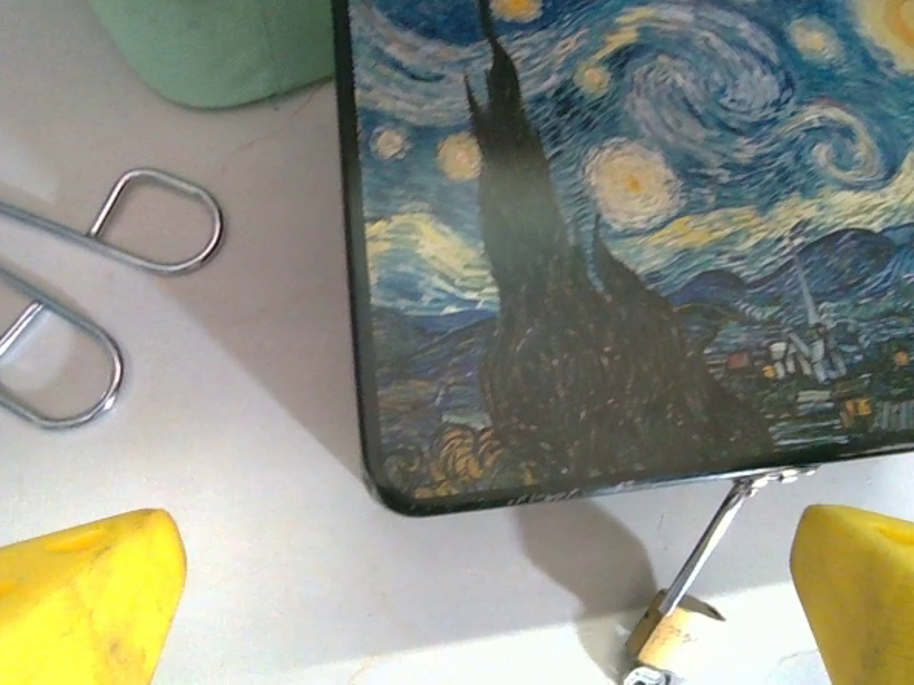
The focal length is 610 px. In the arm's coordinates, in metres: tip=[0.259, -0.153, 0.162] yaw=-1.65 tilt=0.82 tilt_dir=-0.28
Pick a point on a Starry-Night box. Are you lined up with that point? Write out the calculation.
Starry-Night box: pixel (630, 222)
Spot straight below the gripper: (408, 527)
Error right in the picture ≈ 0.057 m
Error up in the picture ≈ 0.089 m
Picture right, in the arm's axes = (cos(yaw), sin(yaw)) = (cos(-1.65), sin(-1.65)) = (-0.079, -0.997)
Picture up, in the arm's axes = (-sin(yaw), cos(yaw)) = (0.997, -0.079)
Move = error right × picture right + error up × picture up = 0.057 × (-0.079, -0.997) + 0.089 × (0.997, -0.079) = (0.084, -0.064) m
Target = tip + move = (0.259, -0.153) + (0.084, -0.064) = (0.343, -0.217) m
Length of the move = √(0.084² + (-0.064)²) = 0.106 m
Lined up (within 0.02 m)? 0.106 ≥ 0.02, so no
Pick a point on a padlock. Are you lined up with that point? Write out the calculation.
Padlock: pixel (672, 634)
Spot straight below the gripper: (408, 527)
Error right in the picture ≈ 0.093 m
Error up in the picture ≈ -0.036 m
Picture right, in the arm's axes = (cos(yaw), sin(yaw)) = (cos(-1.65), sin(-1.65)) = (-0.079, -0.997)
Picture up, in the arm's axes = (-sin(yaw), cos(yaw)) = (0.997, -0.079)
Move = error right × picture right + error up × picture up = 0.093 × (-0.079, -0.997) + (-0.036) × (0.997, -0.079) = (-0.043, -0.090) m
Target = tip + move = (0.259, -0.153) + (-0.043, -0.090) = (0.216, -0.243) m
Length of the move = √((-0.043)² + (-0.090)²) = 0.100 m
Lined up (within 0.02 m)? 0.100 ≥ 0.02, so no
